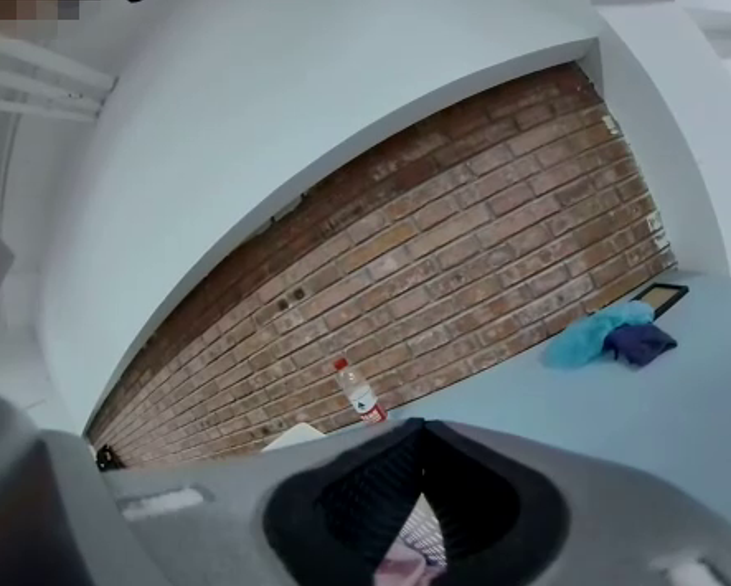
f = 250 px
Depth comparison of the dark blue cloth at pixel (x=641, y=344) and the turquoise cloth at pixel (x=591, y=340): the farther is the turquoise cloth.
The bottle at pixel (x=363, y=393) sits sixty-one centimetres from the camera.
Relative to the camera, the spot at (x=568, y=202) sits at a depth of forty-nine centimetres.
The camera's distance to the spot at (x=644, y=294) comes out to thirty-eight centimetres.
Relative to the camera, the spot at (x=367, y=170) sits at a depth of sixty-four centimetres.
